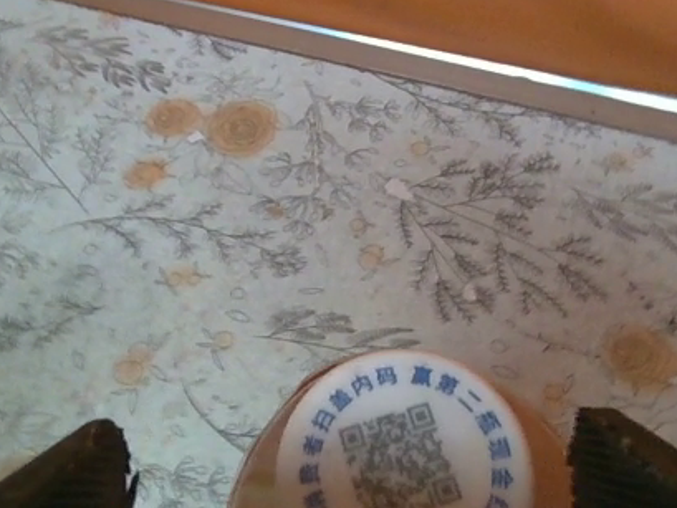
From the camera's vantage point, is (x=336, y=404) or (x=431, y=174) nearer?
(x=336, y=404)

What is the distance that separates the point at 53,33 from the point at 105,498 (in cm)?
38.2

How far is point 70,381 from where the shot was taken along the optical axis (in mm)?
278

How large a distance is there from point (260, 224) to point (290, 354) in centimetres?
6.9

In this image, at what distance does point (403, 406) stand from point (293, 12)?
1.227 feet

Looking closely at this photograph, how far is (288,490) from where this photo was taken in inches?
2.86

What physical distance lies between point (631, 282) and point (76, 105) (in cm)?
30.4

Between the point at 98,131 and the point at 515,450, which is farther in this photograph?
the point at 98,131

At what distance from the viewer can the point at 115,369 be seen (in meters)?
0.279

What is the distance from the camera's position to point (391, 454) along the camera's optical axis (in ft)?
0.240

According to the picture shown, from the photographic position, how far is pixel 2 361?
0.935 feet

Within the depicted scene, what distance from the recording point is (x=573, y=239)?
295 mm

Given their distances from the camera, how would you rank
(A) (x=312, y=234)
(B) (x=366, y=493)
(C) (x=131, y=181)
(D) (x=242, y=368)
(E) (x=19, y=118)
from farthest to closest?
(E) (x=19, y=118)
(C) (x=131, y=181)
(A) (x=312, y=234)
(D) (x=242, y=368)
(B) (x=366, y=493)

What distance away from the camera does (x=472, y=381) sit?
7.7cm

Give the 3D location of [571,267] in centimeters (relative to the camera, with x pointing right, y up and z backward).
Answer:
(10.4, -0.6, -28.7)

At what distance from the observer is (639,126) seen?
324mm

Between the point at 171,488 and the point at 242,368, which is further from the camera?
the point at 242,368

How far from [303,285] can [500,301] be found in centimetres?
8.7

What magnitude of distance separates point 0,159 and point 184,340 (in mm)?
158

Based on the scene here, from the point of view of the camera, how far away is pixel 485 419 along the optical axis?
74mm

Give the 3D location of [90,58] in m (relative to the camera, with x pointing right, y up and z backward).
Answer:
(-0.149, 0.117, -0.381)

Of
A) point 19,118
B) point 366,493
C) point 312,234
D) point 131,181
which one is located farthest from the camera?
point 19,118

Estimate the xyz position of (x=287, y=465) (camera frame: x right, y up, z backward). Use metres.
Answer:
(-0.006, -0.024, -0.074)
